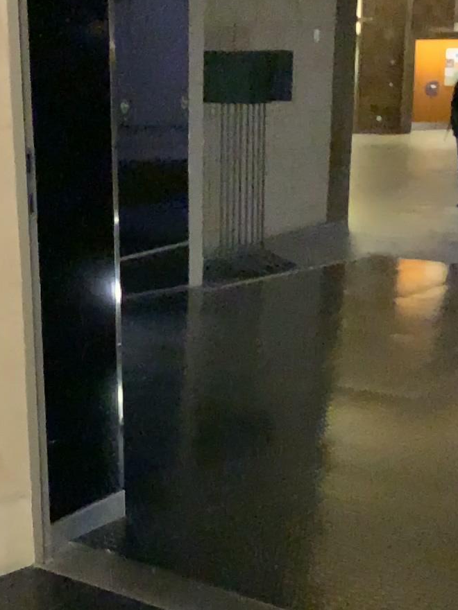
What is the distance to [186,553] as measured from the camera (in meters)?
3.09

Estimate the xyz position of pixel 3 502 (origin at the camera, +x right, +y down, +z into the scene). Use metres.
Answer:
(-0.60, 0.52, 2.87)

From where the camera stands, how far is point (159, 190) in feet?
10.7

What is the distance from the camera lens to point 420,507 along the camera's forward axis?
3491 millimetres

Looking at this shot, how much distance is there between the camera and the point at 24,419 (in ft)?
9.38

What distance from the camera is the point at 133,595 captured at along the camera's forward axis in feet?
9.15

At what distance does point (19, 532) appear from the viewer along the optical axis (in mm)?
2919

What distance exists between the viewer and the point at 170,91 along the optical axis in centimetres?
316

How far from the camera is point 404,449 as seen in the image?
12.7 ft

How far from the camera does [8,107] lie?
105 inches

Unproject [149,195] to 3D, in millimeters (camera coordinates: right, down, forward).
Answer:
(-233, -320, 3241)
